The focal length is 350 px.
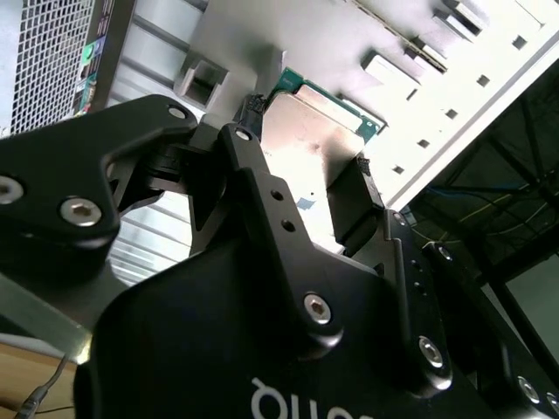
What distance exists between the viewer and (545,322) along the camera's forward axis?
1134mm

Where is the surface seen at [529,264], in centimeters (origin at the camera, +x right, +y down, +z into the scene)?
(87.9, 19.8, 119.3)

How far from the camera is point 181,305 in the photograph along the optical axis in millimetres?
63

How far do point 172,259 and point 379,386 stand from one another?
460 mm

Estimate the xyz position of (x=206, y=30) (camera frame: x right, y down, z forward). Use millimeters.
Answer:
(-63, -158, 304)

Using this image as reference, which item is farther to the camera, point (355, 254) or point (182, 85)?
point (182, 85)

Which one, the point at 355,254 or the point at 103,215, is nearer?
the point at 103,215

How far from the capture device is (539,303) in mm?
1159

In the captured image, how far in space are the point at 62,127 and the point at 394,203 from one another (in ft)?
1.31

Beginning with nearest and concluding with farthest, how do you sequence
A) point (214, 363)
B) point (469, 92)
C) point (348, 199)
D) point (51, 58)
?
point (214, 363)
point (348, 199)
point (51, 58)
point (469, 92)

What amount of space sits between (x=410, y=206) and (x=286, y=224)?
4.770ft

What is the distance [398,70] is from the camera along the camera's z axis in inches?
12.29

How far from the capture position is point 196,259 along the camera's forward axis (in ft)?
0.24

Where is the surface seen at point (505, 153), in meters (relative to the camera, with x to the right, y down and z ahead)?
(0.779, -0.189, 1.172)

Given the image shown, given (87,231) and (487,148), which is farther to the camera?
(487,148)

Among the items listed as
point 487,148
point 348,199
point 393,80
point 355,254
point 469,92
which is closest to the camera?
point 355,254

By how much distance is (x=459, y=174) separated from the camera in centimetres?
132.4

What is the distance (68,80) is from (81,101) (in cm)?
4.7

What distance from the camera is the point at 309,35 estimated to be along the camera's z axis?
305mm

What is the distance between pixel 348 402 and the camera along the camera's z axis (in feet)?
0.21

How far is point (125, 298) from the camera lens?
6.0cm

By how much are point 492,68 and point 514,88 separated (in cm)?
3.4
